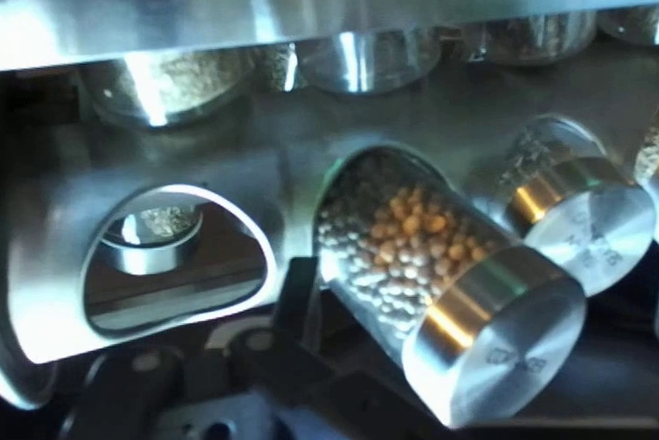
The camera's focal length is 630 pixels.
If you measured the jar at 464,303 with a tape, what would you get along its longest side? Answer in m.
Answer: 0.069 metres
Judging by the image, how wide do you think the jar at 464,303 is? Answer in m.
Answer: 0.038 metres
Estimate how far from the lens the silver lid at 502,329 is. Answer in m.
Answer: 0.128 metres
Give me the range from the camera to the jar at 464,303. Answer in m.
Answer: 0.129 metres
